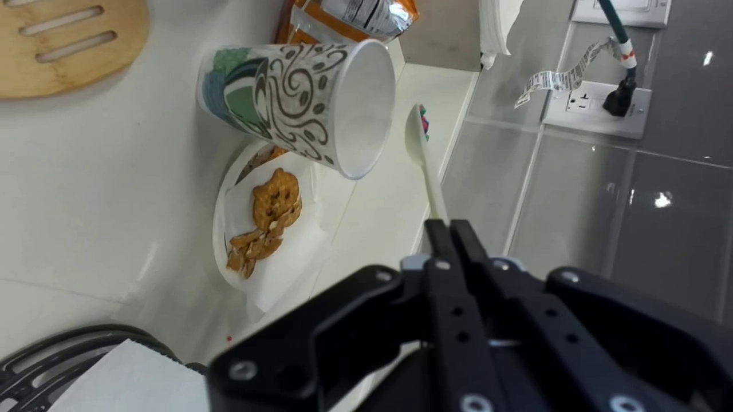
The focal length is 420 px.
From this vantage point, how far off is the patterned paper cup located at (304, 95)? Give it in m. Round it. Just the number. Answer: 0.24
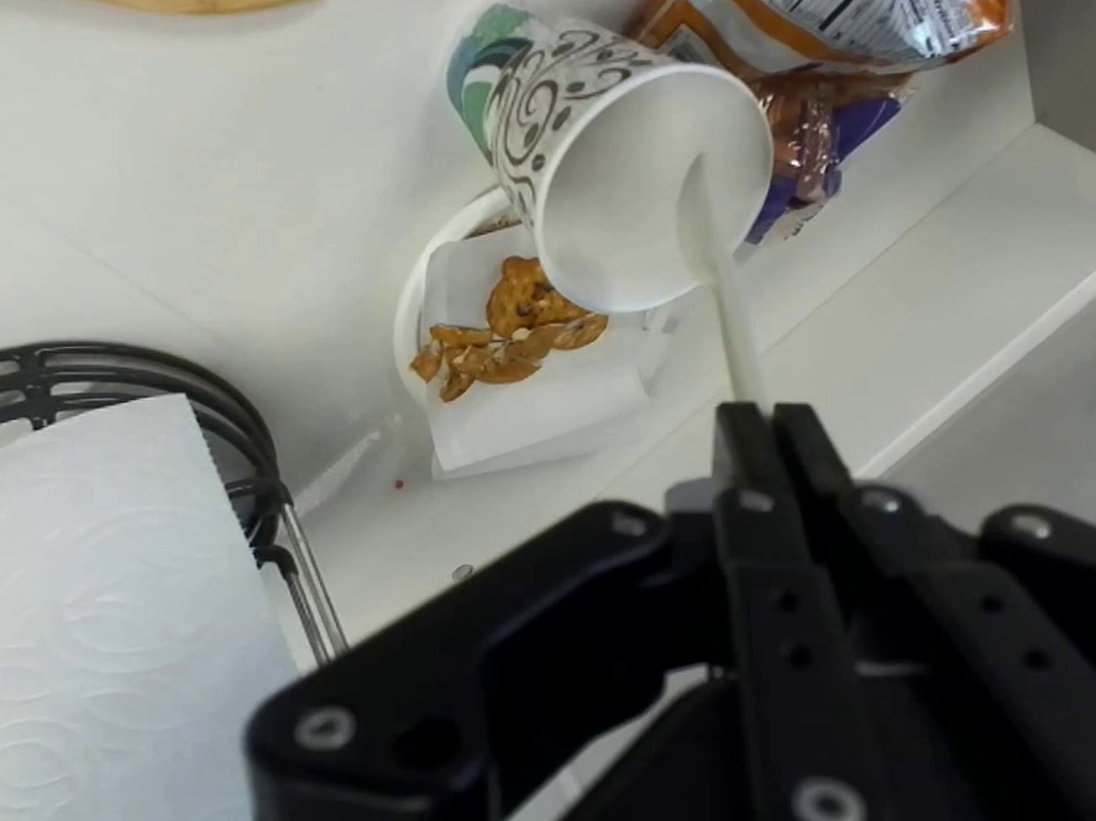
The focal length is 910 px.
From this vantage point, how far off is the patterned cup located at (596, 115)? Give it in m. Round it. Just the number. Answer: 0.26
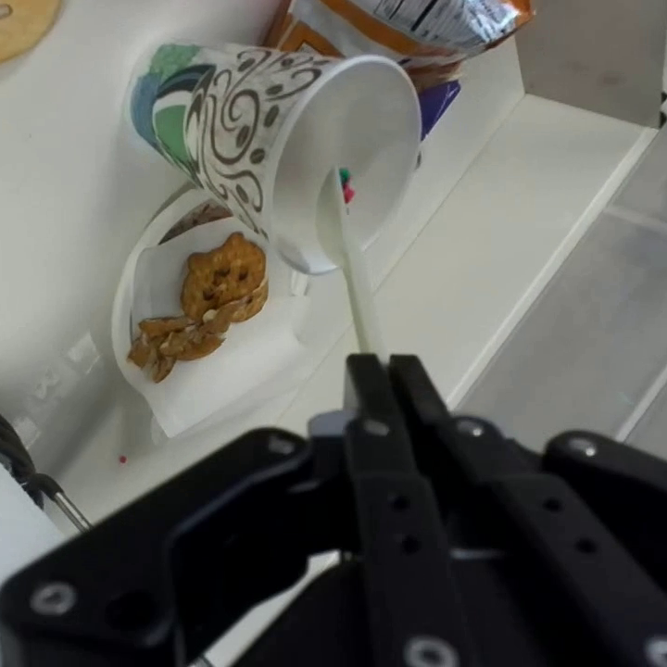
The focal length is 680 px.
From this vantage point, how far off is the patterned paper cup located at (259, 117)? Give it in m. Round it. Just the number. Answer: 0.25
